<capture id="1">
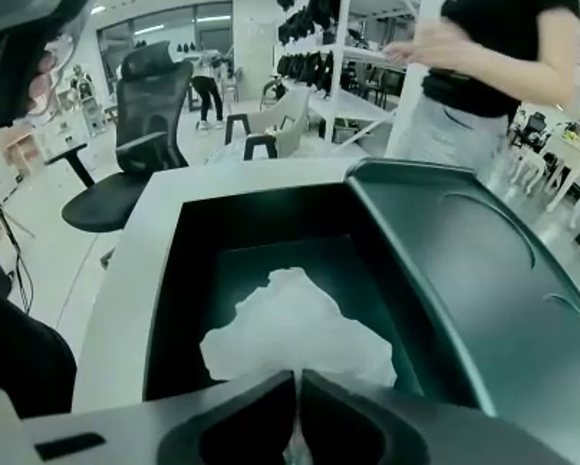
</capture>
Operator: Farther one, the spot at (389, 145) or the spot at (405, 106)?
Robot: The spot at (389, 145).
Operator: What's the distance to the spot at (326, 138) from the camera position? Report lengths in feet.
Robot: 5 ft.
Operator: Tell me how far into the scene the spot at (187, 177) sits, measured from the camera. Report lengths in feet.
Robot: 1 ft.
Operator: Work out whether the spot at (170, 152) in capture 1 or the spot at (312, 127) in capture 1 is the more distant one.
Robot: The spot at (312, 127) in capture 1.
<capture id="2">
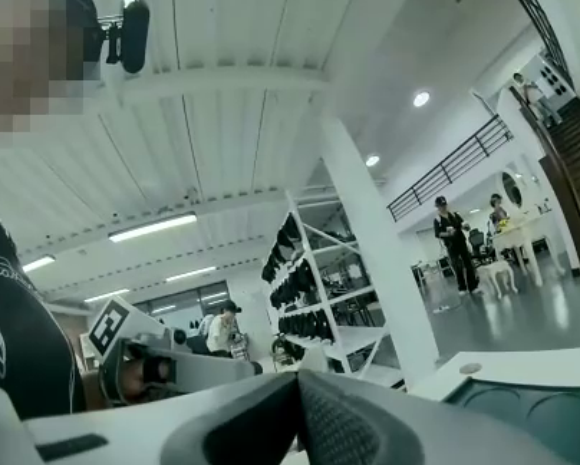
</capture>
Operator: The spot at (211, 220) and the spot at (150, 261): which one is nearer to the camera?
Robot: The spot at (211, 220).
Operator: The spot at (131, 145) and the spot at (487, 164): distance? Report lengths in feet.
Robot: 25 ft.
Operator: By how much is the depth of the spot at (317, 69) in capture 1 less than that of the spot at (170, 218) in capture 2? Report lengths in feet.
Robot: 4 ft.
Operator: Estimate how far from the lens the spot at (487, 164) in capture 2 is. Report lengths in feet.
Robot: 15 ft.
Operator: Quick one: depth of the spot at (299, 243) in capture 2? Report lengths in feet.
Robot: 7 ft.
